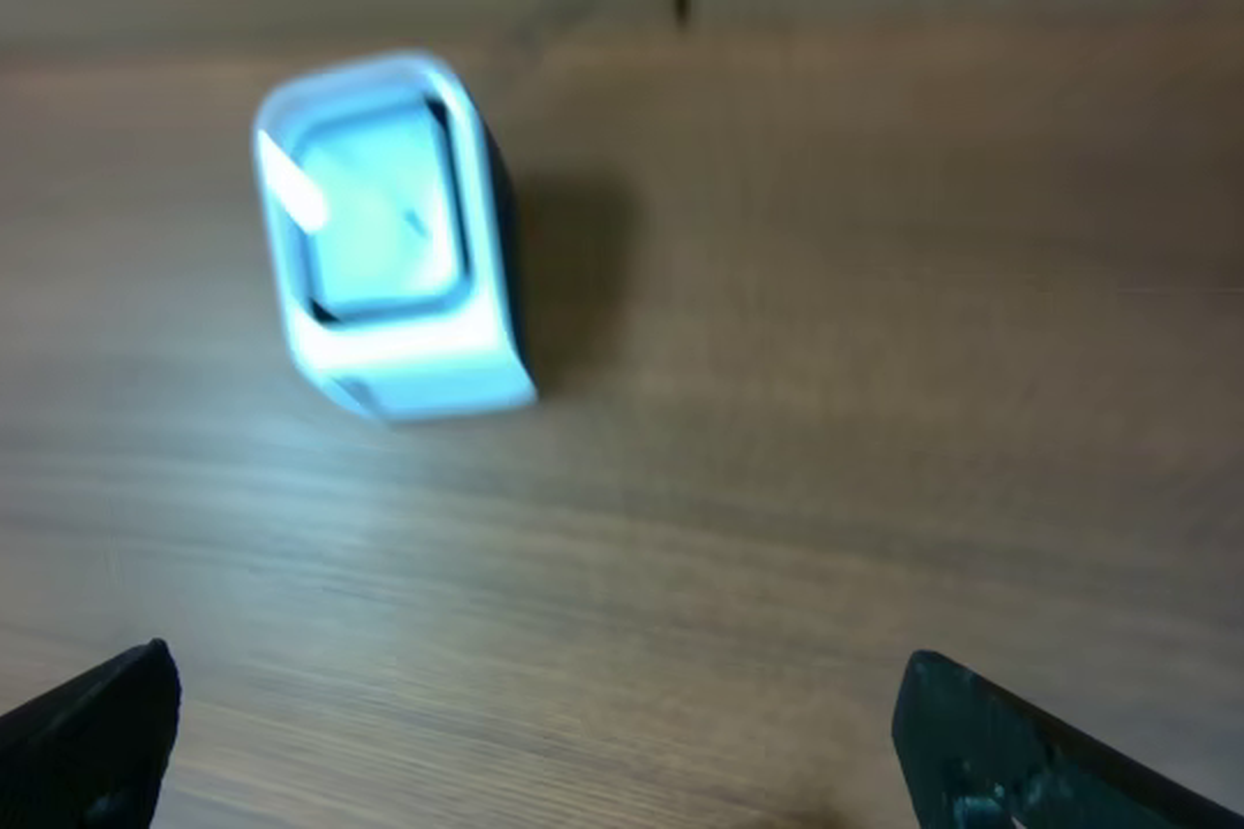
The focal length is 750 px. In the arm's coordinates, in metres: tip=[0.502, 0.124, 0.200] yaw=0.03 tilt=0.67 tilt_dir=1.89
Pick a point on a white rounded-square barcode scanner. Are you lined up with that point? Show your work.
White rounded-square barcode scanner: at (383, 176)
Where the gripper would land if lowered vertically: (658, 608)
Error right in the image ≈ -0.091 m
Error up in the image ≈ 0.158 m
Image right, in the arm's axes = (cos(yaw), sin(yaw)) = (cos(0.03), sin(0.03)) = (1.000, 0.030)
Image up, in the arm's axes = (-sin(yaw), cos(yaw)) = (-0.030, 1.000)
Move = error right · image right + error up · image up = -0.091 · (1.000, 0.030) + 0.158 · (-0.030, 1.000) = (-0.096, 0.155) m
New position = tip + move = (0.502, 0.124) + (-0.096, 0.155) = (0.406, 0.279) m
Length of the move = √((-0.096)² + 0.155²) = 0.182 m
Lined up (within 0.02 m)? 0.182 ≥ 0.02, so no
